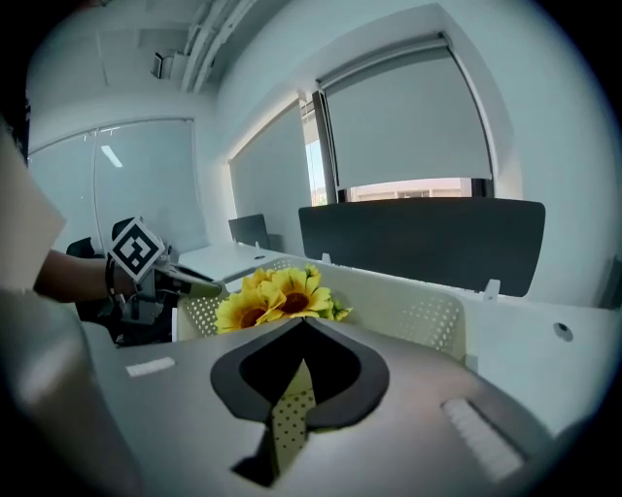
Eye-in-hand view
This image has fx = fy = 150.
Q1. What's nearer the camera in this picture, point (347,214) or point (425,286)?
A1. point (425,286)

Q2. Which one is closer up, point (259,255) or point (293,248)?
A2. point (259,255)

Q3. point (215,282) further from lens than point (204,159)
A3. nope

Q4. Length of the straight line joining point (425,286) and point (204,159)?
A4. 204.7 centimetres

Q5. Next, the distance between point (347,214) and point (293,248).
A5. 63.1 centimetres

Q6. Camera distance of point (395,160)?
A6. 51.5 centimetres

